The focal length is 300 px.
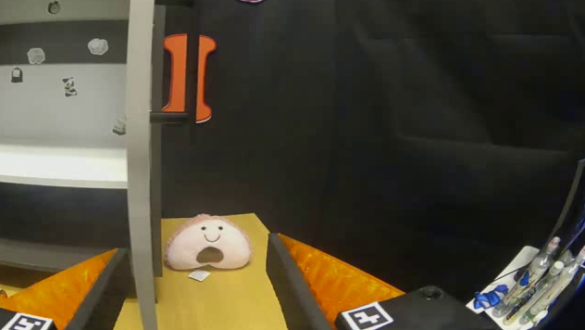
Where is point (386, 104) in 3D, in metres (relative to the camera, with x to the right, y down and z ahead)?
(0.344, -0.221, 0.993)

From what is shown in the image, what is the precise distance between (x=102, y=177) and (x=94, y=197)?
0.371 m

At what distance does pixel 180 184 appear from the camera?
38.03 inches

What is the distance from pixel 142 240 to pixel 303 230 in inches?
43.04

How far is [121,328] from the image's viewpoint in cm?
45.2

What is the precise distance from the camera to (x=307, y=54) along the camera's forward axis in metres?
1.028

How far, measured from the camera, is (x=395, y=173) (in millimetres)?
999

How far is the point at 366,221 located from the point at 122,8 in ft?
3.663

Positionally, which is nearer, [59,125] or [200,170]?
[59,125]

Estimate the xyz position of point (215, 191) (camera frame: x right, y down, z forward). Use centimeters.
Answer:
(-27.1, 11.0, 102.9)

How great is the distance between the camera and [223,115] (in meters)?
0.956

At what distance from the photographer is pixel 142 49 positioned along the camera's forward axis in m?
0.151

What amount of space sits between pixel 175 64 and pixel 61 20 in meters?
0.396

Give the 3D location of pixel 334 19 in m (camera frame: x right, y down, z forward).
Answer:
(0.209, -0.625, 1.044)

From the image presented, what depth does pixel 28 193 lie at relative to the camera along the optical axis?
0.568m

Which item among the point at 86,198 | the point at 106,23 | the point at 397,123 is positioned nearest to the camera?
the point at 106,23

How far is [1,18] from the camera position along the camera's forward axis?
0.367 metres

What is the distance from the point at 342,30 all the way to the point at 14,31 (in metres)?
1.122

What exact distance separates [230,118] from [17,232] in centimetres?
76.1

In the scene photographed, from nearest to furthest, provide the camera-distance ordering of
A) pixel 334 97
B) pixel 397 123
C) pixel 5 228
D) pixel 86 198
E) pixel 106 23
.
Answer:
pixel 5 228, pixel 106 23, pixel 86 198, pixel 397 123, pixel 334 97

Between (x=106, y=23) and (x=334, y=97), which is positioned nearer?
(x=106, y=23)

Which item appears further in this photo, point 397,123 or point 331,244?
point 331,244

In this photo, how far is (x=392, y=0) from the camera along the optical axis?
0.888 metres
